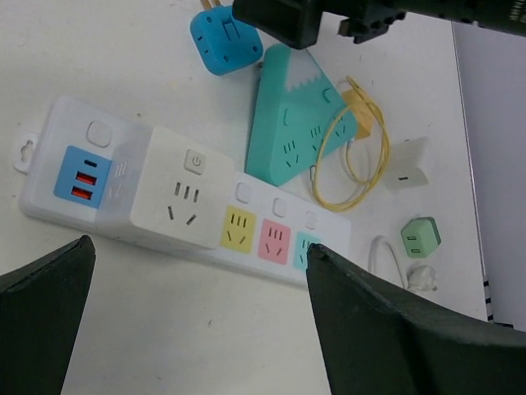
**Question:** How far from the camera would you say the power strip located at x=96, y=162 is in centimetres? Reply in plain English.
**Answer:** The camera is 25.1 cm from the power strip located at x=96, y=162.

**Question:** To pick up the teal socket block located at x=420, y=235, how wide is it across in centimetres? Reply in plain English.
**Answer:** Approximately 4.9 cm.

**Question:** What distance is the teal socket block located at x=420, y=235 from the camera at in centimetres? Reply in plain English.
**Answer:** Somewhere near 48.6 cm.

